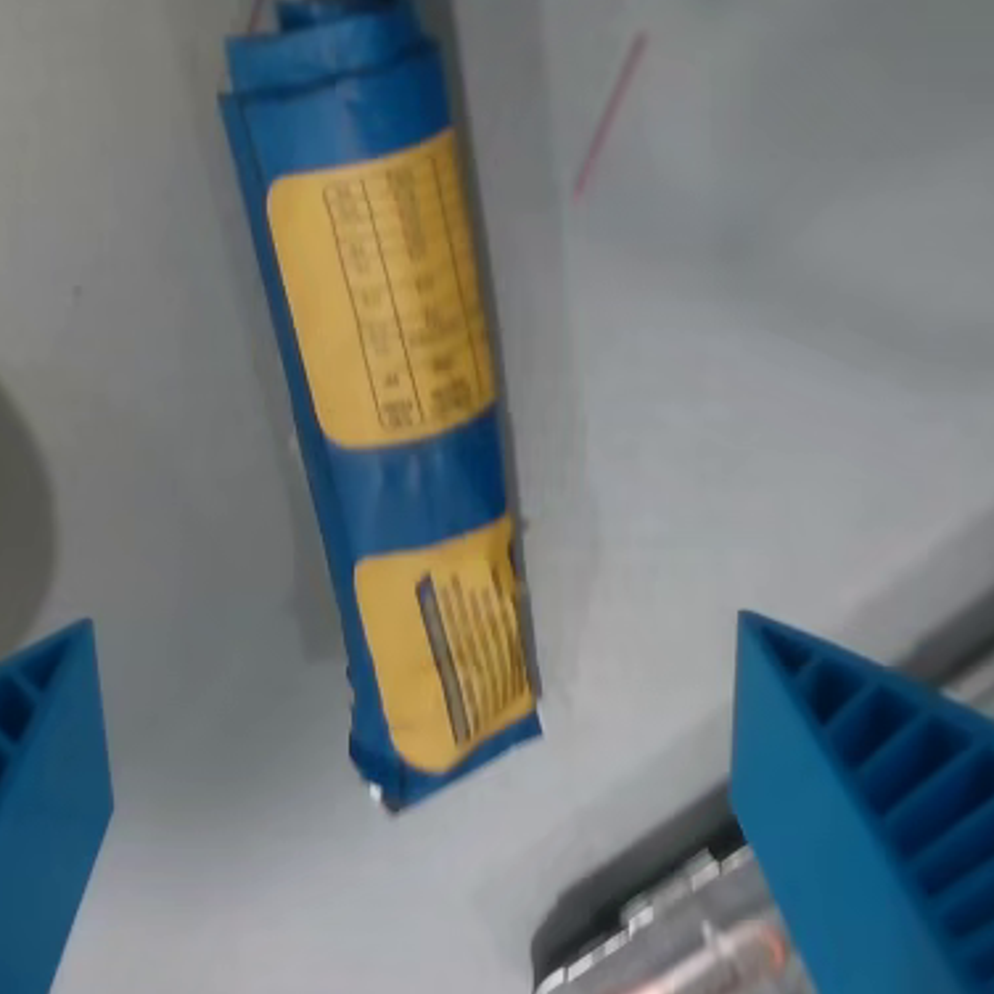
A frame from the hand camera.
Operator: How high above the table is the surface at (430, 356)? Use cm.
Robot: Its height is 2.9 centimetres.
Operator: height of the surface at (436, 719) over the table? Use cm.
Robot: Its height is 2.8 centimetres.
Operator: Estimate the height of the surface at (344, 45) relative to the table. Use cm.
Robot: It's 2.8 centimetres up.
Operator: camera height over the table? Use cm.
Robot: The camera is at 30.3 centimetres.
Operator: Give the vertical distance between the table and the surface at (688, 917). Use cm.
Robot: It's 1.5 centimetres up.
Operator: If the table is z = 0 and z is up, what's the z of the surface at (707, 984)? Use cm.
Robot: Its height is 1.8 centimetres.
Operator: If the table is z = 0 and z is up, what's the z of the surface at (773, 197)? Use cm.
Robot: It's 0.0 centimetres up.
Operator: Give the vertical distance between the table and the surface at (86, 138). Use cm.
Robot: Its height is 0.0 centimetres.
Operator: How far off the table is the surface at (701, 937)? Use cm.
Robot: It's 1.7 centimetres up.
